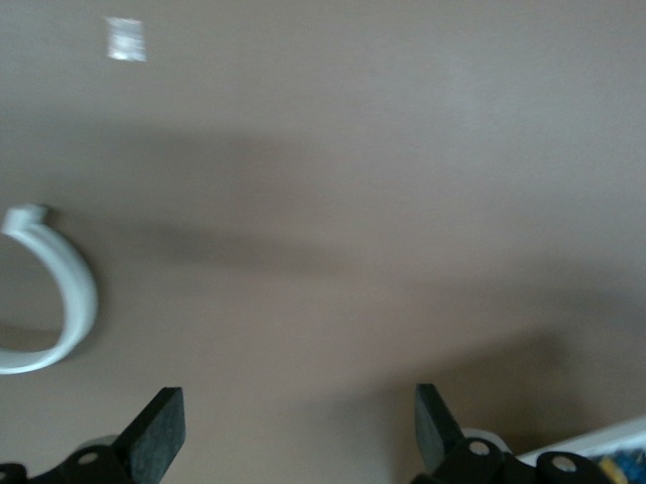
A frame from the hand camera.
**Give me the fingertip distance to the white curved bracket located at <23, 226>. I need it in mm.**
The gap between the jaw tips and the white curved bracket located at <23, 226> is about 307 mm.

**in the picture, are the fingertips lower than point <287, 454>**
No.

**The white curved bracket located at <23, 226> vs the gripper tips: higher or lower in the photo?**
The white curved bracket located at <23, 226> is higher in the photo.

